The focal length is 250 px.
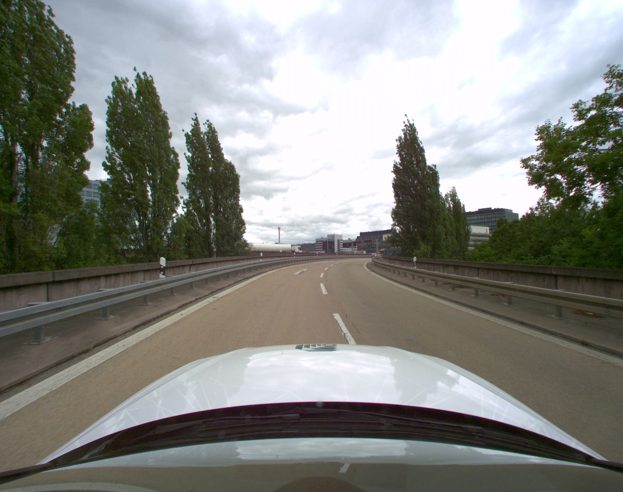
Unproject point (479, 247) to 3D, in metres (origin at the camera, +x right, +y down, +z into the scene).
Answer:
(38.18, 0.44, 57.31)

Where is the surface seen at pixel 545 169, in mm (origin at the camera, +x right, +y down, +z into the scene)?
(7796, -2522, 8434)

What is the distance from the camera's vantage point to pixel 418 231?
26648 mm

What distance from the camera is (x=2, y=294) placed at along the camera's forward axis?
4.33m

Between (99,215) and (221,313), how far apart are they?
20609 millimetres

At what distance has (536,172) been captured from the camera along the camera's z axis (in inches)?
386

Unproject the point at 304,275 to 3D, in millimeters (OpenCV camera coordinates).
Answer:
(-483, 1833, 16122)

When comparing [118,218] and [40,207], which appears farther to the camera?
[118,218]

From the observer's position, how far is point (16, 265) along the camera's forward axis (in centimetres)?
1366

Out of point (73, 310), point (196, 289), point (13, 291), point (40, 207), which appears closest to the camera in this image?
point (73, 310)

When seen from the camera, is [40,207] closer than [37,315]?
No

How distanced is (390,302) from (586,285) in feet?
14.6

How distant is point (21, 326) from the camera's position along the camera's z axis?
134 inches

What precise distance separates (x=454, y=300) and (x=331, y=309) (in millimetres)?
4170

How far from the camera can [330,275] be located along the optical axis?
1605cm

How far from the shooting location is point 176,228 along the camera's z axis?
22672mm

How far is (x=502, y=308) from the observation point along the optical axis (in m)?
6.52

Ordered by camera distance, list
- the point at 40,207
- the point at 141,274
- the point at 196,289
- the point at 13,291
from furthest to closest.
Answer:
the point at 40,207 → the point at 196,289 → the point at 141,274 → the point at 13,291

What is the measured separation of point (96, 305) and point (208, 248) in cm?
2726

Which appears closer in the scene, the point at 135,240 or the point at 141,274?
the point at 141,274

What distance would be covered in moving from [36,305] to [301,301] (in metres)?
5.52

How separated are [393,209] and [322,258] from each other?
18.5 meters

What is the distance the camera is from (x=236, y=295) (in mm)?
8413
